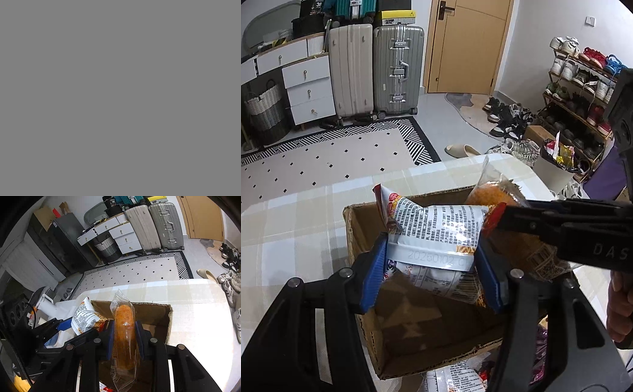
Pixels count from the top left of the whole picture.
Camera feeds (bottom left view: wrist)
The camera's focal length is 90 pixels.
For this photo, is pixel 124,249 or the box at 152,311 closer to the camera? Answer: The box at 152,311
For this photo, is pixel 47,309 or pixel 170,261 closer to the camera? Answer: Pixel 47,309
Pixel 203,303 and pixel 61,308: which of them is farther from the lens? Answer: Pixel 61,308
Can you tell how far pixel 101,228 is from the camera? Answer: 45.4 inches
Say the depth of pixel 193,324. Answer: 7.6 inches
